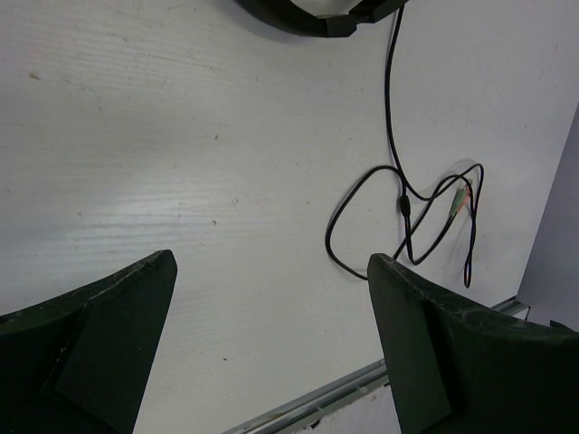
distance from camera to the padded headband: 19.9 centimeters
end effector lateral offset to the padded headband: right 0.3 centimeters
